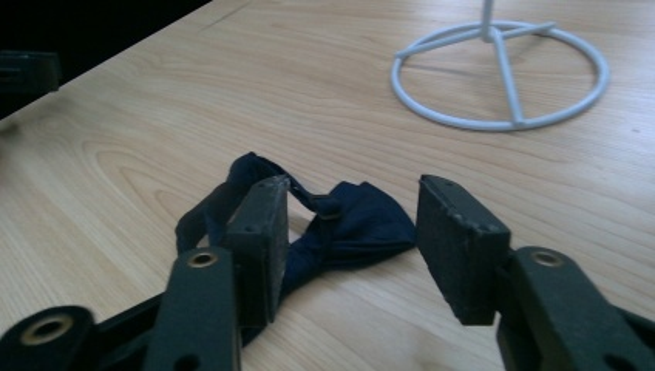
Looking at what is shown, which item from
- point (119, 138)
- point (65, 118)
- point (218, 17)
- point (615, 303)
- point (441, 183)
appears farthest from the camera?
point (218, 17)

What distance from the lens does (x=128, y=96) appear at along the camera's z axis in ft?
1.055

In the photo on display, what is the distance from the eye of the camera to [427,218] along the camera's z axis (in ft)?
0.304

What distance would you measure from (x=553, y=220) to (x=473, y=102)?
3.77 inches

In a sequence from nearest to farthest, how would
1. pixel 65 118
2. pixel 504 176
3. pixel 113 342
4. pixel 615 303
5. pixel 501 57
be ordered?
pixel 113 342 → pixel 615 303 → pixel 504 176 → pixel 501 57 → pixel 65 118

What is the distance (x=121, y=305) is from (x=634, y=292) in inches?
8.86

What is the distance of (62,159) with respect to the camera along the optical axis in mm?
268

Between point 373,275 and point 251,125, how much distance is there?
0.150 m

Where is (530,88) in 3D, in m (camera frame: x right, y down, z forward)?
(0.132, -0.063, 0.217)

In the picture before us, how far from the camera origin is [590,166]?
0.556 ft

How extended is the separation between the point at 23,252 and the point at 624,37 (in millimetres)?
423

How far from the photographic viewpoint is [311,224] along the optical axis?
0.513ft

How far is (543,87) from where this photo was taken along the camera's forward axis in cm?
21.5

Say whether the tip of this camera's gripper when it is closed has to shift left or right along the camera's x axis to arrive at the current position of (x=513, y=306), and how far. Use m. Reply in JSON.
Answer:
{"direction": "right", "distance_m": 0.029}

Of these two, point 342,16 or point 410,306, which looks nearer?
point 410,306

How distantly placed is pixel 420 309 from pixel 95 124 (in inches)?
12.31

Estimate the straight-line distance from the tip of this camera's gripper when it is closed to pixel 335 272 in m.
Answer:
0.056

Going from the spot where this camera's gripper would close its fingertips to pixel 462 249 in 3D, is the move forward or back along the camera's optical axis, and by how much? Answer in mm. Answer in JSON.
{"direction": "back", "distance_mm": 38}

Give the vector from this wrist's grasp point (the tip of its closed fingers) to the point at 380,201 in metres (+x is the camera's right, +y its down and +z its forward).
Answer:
(0.018, 0.002, 0.053)

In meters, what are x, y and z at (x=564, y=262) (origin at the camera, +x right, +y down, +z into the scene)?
(0.047, 0.015, 0.066)

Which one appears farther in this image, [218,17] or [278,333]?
[218,17]

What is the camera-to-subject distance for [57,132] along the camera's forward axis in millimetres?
302

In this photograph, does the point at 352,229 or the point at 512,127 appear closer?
the point at 352,229

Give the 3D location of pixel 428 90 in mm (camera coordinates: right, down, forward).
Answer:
(72, -67, 236)

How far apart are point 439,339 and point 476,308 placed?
0.211 ft

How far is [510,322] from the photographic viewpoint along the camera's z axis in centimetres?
6.8

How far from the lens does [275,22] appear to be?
0.373 meters
